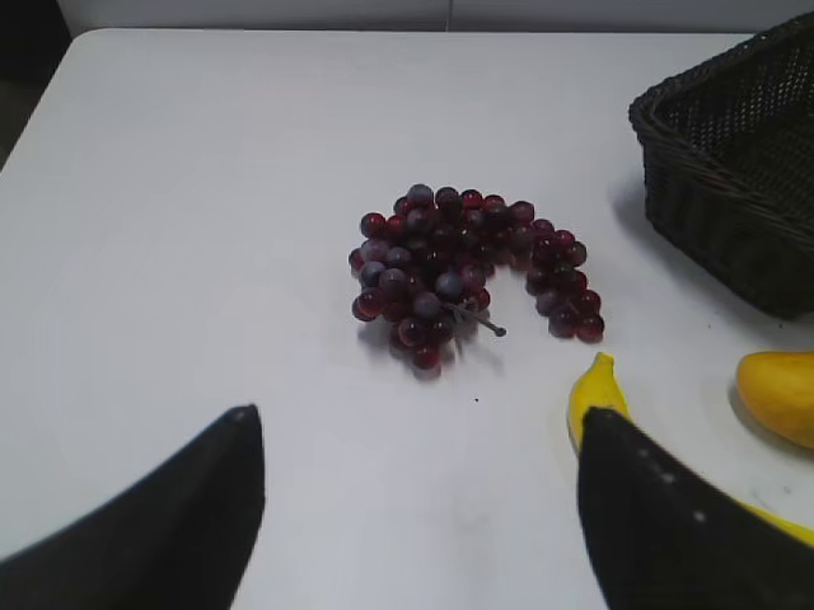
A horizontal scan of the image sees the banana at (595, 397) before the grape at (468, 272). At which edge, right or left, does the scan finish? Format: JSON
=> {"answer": "left"}
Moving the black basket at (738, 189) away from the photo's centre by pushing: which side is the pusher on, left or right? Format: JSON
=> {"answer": "left"}
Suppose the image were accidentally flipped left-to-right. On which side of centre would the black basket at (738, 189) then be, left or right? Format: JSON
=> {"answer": "left"}
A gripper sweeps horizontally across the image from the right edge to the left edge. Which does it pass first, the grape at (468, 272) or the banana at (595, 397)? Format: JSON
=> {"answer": "the banana"}
